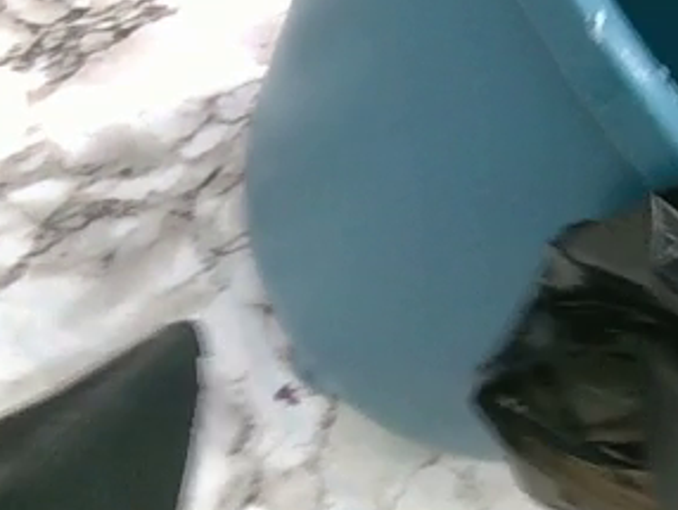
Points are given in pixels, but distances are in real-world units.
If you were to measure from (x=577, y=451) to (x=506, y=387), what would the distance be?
16mm

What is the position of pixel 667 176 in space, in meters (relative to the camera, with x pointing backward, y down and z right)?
(-0.119, -0.010, 0.044)

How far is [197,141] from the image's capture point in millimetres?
392

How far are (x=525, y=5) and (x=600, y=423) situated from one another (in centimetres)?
6.6

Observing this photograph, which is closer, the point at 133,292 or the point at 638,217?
the point at 638,217

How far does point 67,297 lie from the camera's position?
1.182 feet

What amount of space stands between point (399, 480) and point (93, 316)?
134 millimetres

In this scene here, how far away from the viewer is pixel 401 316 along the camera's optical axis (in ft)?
0.792

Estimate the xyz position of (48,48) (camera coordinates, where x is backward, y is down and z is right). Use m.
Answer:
(-0.386, -0.083, -0.115)

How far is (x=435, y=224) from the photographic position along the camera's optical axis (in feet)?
0.646

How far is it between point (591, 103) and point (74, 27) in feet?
1.026

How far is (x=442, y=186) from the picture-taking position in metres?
0.186

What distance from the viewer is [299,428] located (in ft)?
1.215

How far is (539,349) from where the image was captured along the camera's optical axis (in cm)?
14.3

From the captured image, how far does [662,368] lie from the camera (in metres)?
0.127

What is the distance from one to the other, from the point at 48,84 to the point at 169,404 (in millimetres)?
274

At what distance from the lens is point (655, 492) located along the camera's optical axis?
0.145m

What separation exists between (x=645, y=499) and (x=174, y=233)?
10.35 inches

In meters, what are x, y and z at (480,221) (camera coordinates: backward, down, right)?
(-0.181, -0.007, 0.028)
